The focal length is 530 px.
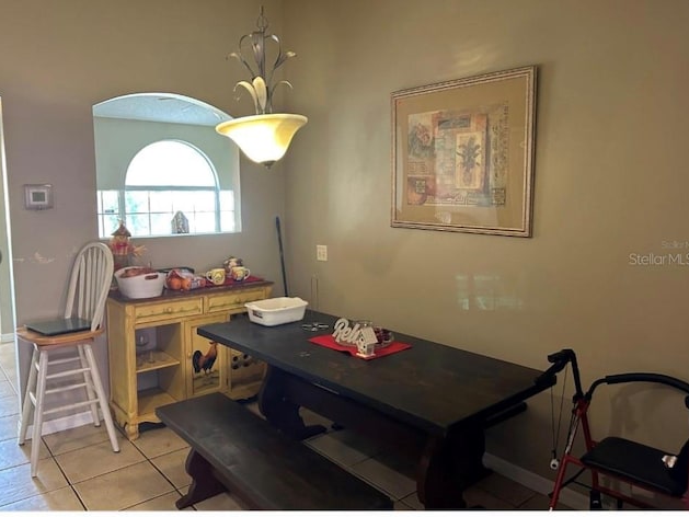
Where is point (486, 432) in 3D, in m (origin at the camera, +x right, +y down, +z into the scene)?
(0.77, 0.94, 2.90)

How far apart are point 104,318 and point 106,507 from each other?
1.25 metres

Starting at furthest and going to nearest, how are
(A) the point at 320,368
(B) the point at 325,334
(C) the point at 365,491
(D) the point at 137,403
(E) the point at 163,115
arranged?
(E) the point at 163,115
(D) the point at 137,403
(B) the point at 325,334
(A) the point at 320,368
(C) the point at 365,491

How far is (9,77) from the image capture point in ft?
9.81

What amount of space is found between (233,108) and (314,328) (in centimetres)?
183

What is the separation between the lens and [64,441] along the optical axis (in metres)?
3.19

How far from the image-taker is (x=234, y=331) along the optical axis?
2889 millimetres

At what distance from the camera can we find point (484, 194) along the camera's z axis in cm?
275

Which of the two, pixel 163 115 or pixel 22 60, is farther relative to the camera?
pixel 163 115

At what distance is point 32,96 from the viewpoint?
3068 millimetres

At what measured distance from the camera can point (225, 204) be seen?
6.68 meters

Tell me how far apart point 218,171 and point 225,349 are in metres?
4.31

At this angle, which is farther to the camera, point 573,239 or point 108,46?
point 108,46

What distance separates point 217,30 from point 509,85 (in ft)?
7.09

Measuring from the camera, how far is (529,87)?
2.51 metres

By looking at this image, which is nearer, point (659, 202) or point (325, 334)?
point (659, 202)

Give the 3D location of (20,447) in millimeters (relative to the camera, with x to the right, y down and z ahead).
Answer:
(-1885, 1099, 3111)

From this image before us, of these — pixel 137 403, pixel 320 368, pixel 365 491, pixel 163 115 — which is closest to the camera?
pixel 365 491

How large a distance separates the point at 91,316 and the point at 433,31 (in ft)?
8.58

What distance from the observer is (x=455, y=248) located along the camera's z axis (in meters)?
2.94

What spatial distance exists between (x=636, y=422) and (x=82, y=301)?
10.0 ft

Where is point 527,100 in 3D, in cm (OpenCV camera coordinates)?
(87, -75, 253)

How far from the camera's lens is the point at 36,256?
3166 millimetres
